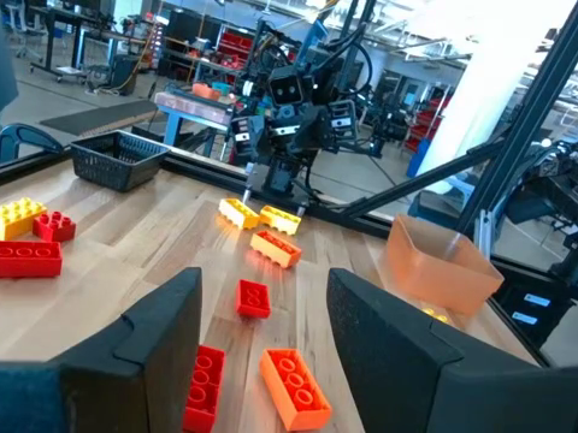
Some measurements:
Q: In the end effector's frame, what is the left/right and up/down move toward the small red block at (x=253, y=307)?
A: 6 millimetres to the right and 162 millimetres down
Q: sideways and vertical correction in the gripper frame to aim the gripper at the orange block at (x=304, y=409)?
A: 39 millimetres to the right and 175 millimetres down
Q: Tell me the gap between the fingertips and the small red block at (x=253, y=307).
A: 293 millimetres
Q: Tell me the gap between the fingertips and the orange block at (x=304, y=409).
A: 219 millimetres
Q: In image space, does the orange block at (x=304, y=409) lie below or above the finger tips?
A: below
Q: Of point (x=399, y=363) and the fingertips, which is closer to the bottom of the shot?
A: point (x=399, y=363)
